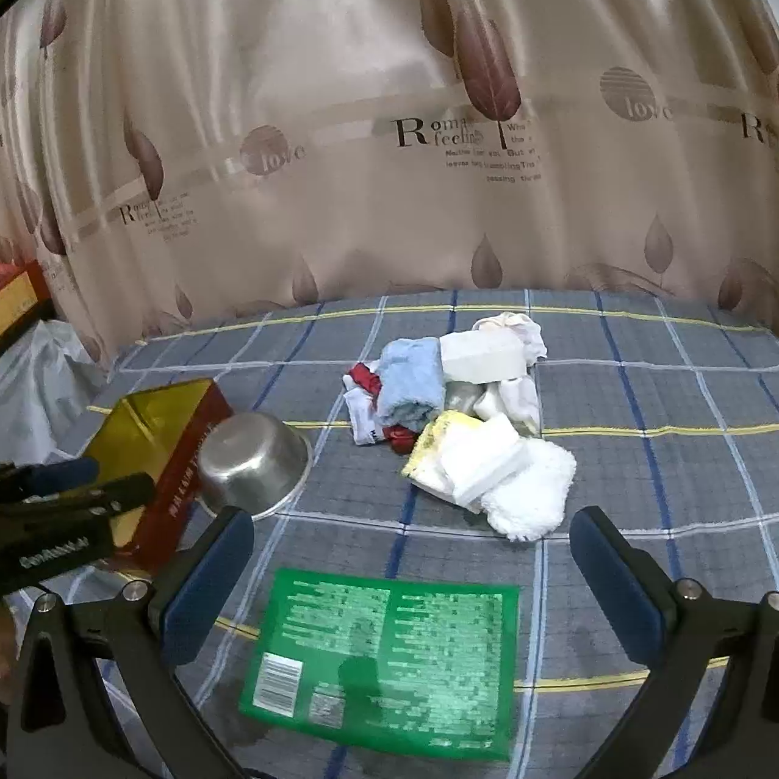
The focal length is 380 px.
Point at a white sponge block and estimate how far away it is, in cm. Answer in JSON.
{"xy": [473, 356], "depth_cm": 30.2}
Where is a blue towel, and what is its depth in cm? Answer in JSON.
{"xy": [412, 384], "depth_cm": 31.3}
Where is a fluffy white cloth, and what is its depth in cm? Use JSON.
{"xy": [524, 507], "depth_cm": 23.7}
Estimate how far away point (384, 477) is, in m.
0.31
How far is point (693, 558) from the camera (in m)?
0.20
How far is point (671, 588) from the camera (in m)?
0.06
